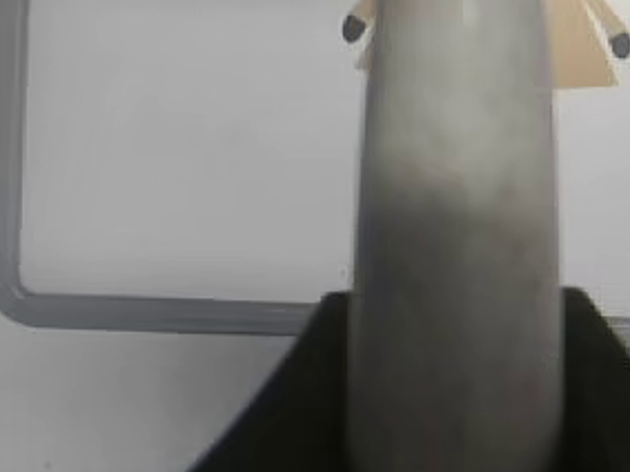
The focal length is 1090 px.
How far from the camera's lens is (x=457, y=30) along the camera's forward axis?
0.089 meters

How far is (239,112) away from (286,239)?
0.031 meters

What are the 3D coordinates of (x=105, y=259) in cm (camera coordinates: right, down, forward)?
(-4.8, 0.5, 26.4)

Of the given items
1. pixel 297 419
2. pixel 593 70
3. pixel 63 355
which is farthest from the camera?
pixel 63 355

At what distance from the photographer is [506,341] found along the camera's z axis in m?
0.087

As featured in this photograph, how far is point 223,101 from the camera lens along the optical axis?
255mm

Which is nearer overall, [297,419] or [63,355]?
[297,419]

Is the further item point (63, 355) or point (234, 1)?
point (63, 355)

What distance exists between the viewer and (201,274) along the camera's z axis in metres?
0.261

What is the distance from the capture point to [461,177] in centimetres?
8.7

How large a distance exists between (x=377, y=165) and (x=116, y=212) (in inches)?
7.01

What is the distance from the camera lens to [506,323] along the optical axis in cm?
8.7

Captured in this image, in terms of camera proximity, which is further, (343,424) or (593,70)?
(593,70)

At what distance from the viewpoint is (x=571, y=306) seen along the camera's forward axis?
0.108 meters

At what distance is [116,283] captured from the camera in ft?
0.867

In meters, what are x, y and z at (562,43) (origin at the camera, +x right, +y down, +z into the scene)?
(0.056, -0.044, 0.244)

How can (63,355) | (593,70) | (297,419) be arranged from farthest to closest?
(63,355)
(593,70)
(297,419)

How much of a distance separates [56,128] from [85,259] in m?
0.031

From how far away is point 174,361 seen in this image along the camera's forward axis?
0.888 ft

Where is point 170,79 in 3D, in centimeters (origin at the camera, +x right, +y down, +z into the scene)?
(-3.3, -3.6, 25.6)

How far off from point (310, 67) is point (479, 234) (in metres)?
0.170

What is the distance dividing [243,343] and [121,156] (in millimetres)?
53
